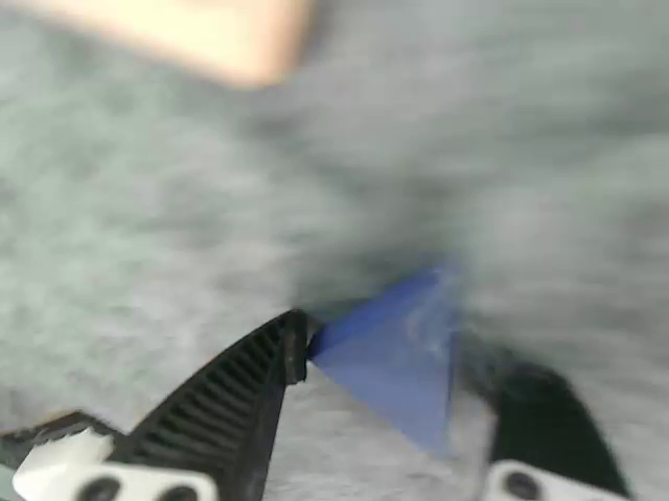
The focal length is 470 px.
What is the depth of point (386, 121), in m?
0.077
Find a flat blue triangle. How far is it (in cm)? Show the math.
Location: (402, 365)
Endpoints: (309, 354), (451, 361)
Apparent span = √((451 - 309)² + (361 - 354)²) = 142 px
Real span ≈ 3.4 cm
Depth = focal length · real span / apparent span = 470 · 3.4 / 142 = 11.3 cm
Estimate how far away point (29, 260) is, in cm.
12.2
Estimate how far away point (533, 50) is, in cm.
6.6
